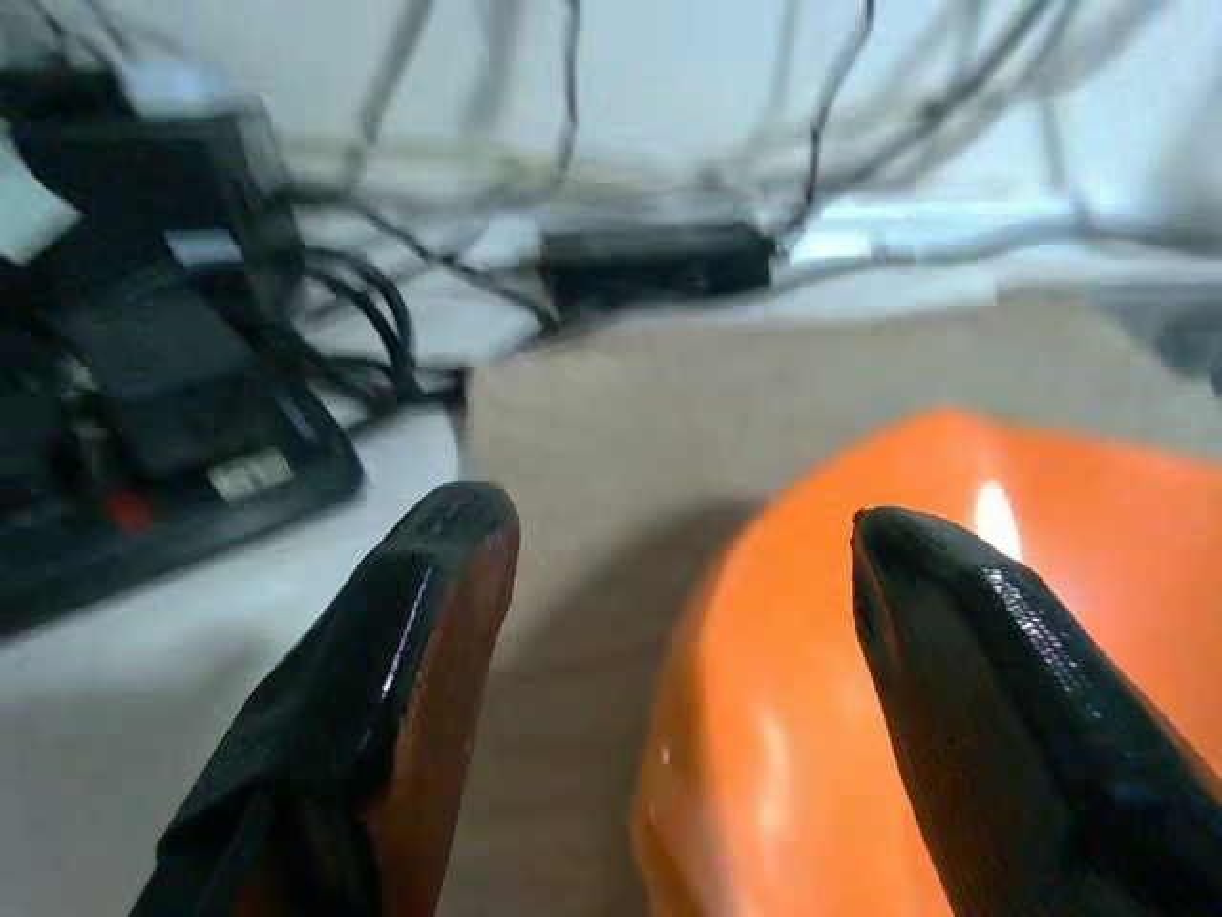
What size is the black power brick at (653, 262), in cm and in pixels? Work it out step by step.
Real span ≈ 13.7 cm
Opposite edges: (542, 279), (774, 245)
Apparent span = √((774 - 542)² + (279 - 245)²) = 234 px
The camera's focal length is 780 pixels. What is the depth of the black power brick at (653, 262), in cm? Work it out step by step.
Depth = focal length · real span / apparent span = 780 · 13.7 / 234 = 45.7 cm
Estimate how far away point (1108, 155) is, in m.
0.51
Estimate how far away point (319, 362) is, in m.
0.34
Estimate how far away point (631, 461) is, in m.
0.31
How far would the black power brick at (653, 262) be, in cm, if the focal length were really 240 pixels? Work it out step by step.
Depth = focal length · real span / apparent span = 240 · 13.7 / 234 = 14.1 cm
